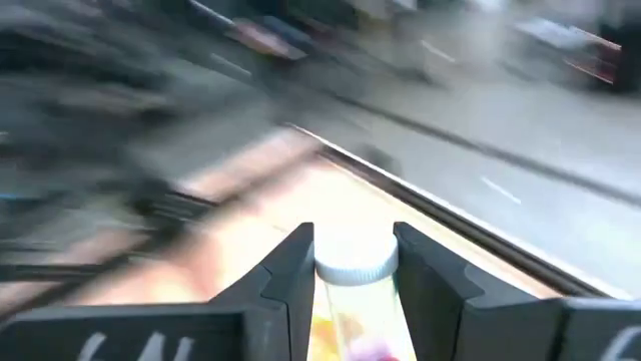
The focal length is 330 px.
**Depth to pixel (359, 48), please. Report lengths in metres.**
3.615 metres.

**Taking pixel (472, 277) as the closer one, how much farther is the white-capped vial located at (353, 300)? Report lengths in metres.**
0.029 metres.

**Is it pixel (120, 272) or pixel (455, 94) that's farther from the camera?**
Pixel (455, 94).

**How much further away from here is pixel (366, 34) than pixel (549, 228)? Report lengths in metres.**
2.165 metres.

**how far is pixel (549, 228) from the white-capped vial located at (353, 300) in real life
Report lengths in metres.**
1.649 metres.

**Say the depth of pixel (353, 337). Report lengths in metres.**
0.106 metres.

